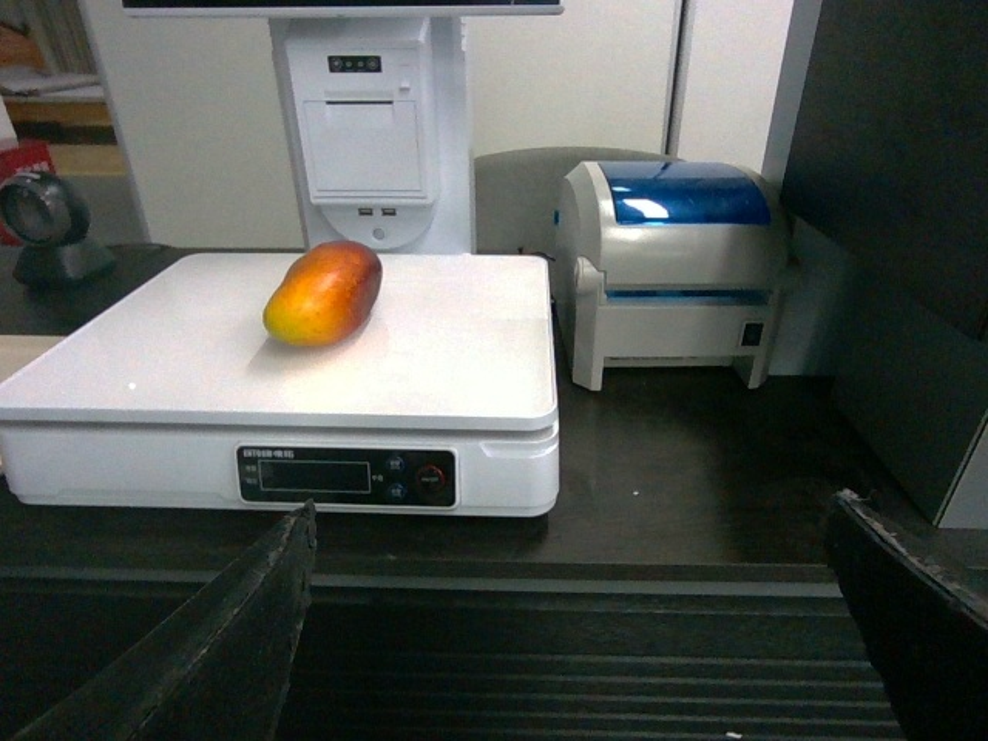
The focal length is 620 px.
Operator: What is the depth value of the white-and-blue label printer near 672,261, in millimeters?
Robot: ~493mm.
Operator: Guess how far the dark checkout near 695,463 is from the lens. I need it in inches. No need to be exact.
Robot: ~18in.
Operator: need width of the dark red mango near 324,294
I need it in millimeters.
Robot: ~61mm.
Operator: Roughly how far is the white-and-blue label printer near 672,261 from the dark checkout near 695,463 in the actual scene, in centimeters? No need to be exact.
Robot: ~16cm.
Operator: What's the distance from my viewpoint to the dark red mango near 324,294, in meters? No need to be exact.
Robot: ~0.41m.
